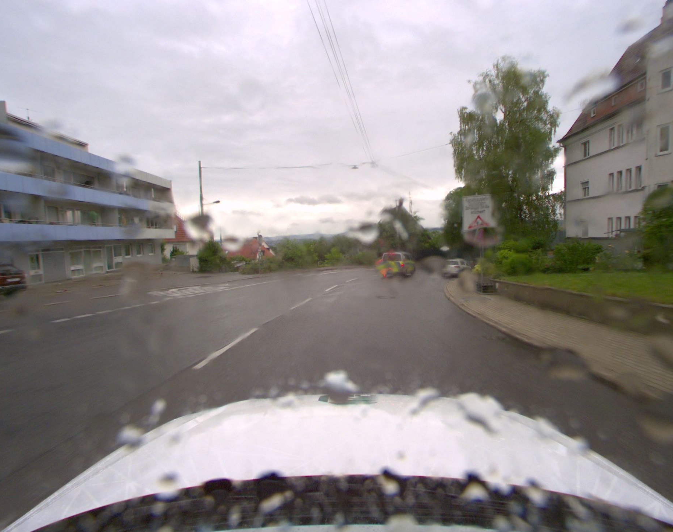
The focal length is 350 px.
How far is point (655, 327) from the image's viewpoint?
5.69 metres

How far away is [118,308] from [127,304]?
854 millimetres

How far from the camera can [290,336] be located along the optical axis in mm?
7206

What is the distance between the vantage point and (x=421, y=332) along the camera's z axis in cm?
753

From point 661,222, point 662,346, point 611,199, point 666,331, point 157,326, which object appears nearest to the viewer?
point 662,346

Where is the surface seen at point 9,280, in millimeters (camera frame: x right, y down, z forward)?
(-13370, 567, 14710)

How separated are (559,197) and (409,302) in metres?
25.9

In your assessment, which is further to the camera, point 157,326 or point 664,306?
point 157,326

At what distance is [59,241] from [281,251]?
17550mm

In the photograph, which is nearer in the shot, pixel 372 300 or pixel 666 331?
pixel 666 331

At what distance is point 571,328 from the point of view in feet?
22.0

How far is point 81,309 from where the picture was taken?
11754mm

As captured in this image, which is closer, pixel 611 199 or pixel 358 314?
pixel 358 314

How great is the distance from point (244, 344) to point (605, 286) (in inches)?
307

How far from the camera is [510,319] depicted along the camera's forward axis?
822cm

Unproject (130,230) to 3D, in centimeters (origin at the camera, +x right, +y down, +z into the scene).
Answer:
(-1838, -320, 3178)

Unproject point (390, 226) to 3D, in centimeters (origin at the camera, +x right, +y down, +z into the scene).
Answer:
(766, -557, 4925)

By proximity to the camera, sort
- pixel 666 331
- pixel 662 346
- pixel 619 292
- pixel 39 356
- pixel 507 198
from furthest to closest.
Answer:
1. pixel 507 198
2. pixel 619 292
3. pixel 39 356
4. pixel 666 331
5. pixel 662 346

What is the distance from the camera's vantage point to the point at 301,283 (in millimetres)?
22046

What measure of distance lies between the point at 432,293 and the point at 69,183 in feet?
90.7

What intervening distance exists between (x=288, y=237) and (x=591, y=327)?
1202 inches

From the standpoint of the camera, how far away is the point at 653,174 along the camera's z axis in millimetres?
18085

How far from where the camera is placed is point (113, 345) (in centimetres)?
668
